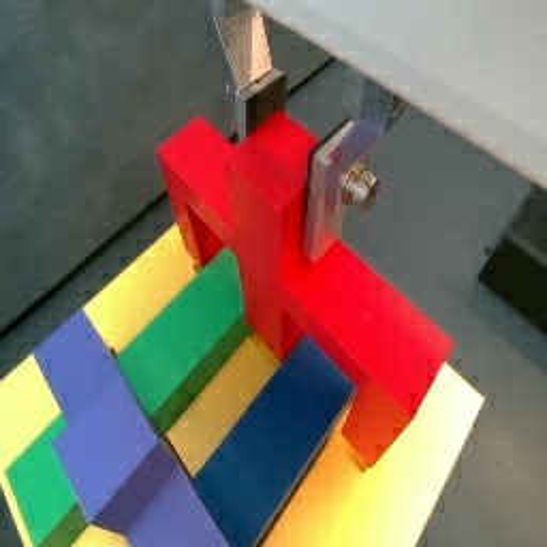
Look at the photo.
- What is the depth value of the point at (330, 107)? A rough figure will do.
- 43 centimeters
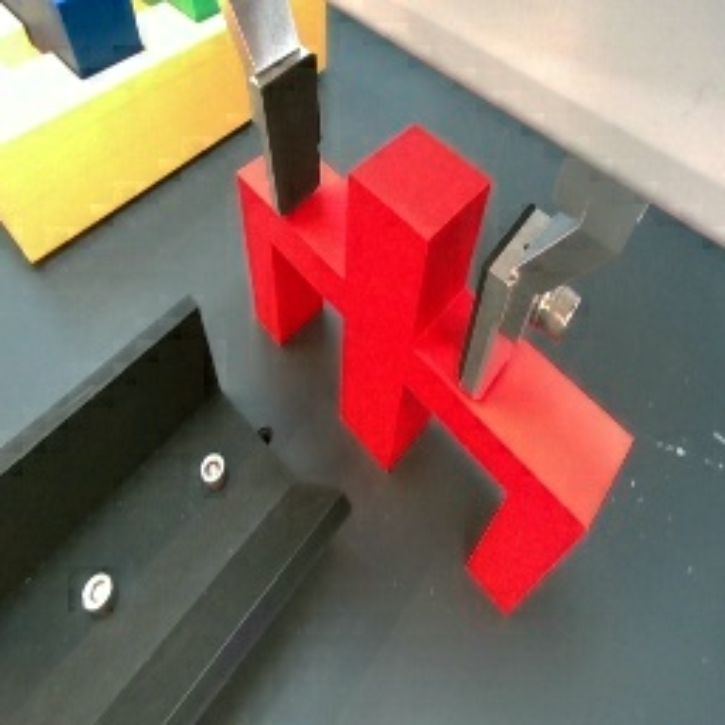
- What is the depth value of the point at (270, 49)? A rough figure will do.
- 14 centimeters
